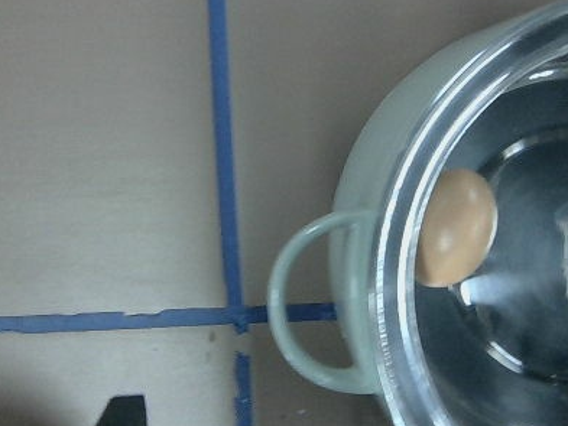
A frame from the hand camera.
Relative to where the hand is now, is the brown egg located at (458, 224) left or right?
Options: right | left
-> right
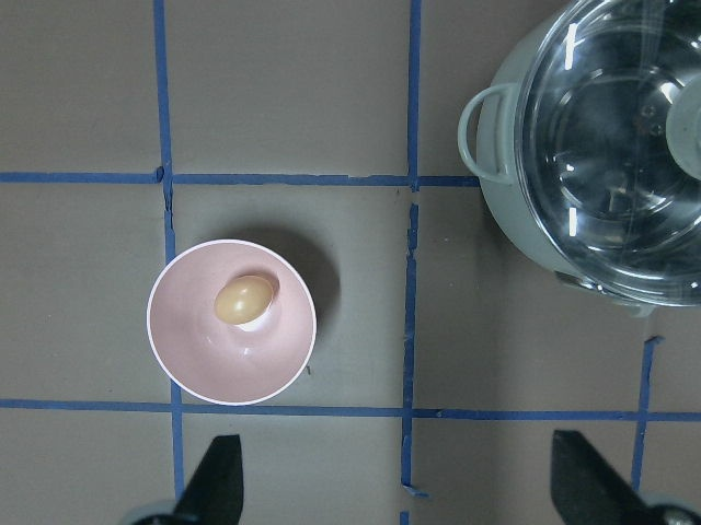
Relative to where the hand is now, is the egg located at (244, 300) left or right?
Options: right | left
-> left
